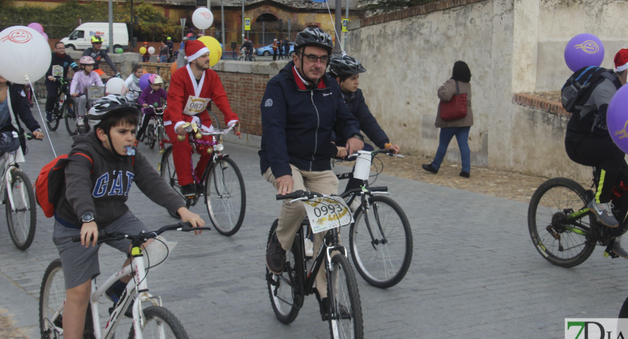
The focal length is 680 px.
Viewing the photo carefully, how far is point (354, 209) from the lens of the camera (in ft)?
19.5

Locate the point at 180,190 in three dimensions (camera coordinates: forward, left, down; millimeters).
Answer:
(8042, 1573, 250)

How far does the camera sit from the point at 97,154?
3463mm

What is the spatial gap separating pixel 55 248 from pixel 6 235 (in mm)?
960

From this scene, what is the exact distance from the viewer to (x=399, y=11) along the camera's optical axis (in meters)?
13.4

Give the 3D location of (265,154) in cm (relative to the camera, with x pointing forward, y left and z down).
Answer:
(459, 33, -10)

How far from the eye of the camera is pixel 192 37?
62.6 ft

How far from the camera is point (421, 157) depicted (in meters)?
13.0

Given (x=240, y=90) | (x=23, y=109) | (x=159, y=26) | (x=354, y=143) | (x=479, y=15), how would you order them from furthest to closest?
(x=159, y=26) → (x=240, y=90) → (x=479, y=15) → (x=23, y=109) → (x=354, y=143)

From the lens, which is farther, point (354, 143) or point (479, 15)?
point (479, 15)

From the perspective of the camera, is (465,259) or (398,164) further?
(398,164)

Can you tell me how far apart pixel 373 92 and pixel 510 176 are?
3.98 meters

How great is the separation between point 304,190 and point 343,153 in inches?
26.3

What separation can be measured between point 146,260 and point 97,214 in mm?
480

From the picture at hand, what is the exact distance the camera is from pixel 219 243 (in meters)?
7.00

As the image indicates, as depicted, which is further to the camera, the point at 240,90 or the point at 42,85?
the point at 42,85

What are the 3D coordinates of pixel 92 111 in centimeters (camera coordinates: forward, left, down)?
(340, 110, -29)

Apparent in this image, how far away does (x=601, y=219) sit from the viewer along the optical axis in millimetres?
5491

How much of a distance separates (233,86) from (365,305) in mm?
10419

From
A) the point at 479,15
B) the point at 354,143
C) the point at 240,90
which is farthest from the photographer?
the point at 240,90

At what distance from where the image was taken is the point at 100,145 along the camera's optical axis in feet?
11.5

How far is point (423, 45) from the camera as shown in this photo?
504 inches

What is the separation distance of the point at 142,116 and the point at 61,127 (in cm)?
426
